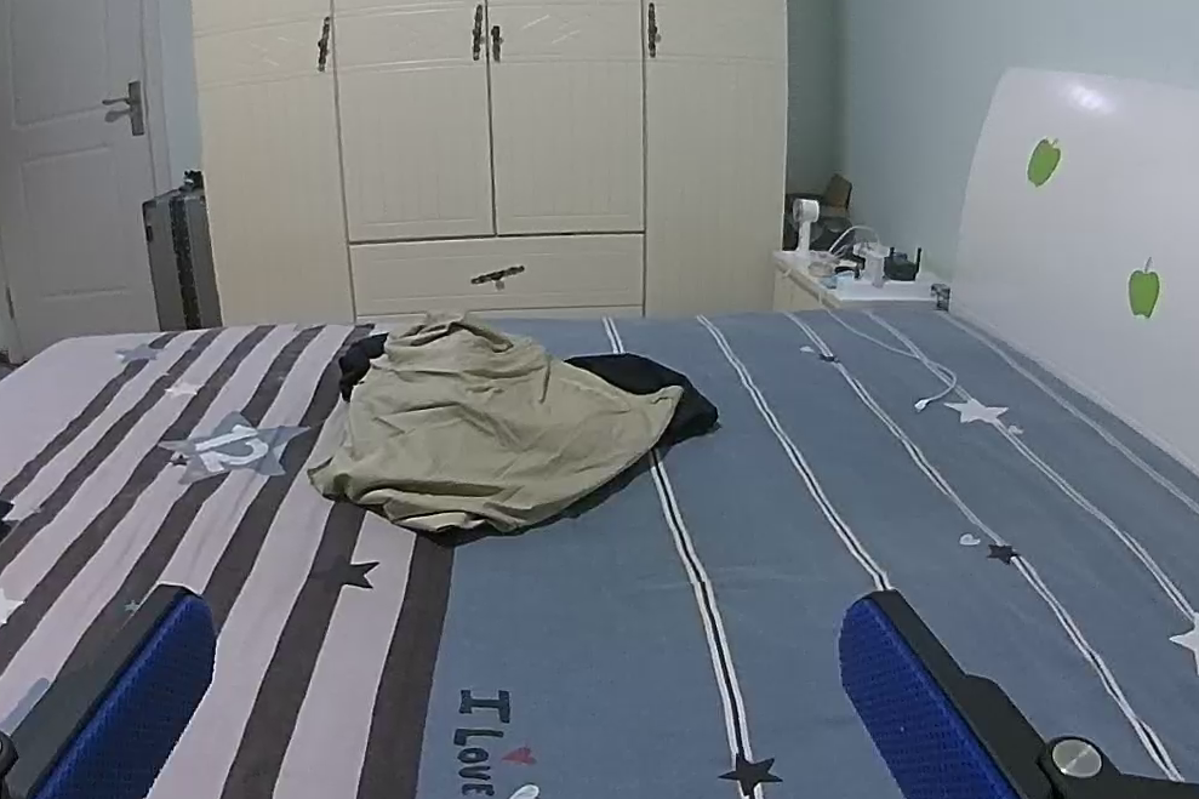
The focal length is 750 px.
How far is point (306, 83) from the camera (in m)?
1.834
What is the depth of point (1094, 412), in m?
0.918
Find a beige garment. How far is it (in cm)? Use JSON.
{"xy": [472, 429], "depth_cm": 86.4}
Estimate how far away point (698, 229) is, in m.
1.926
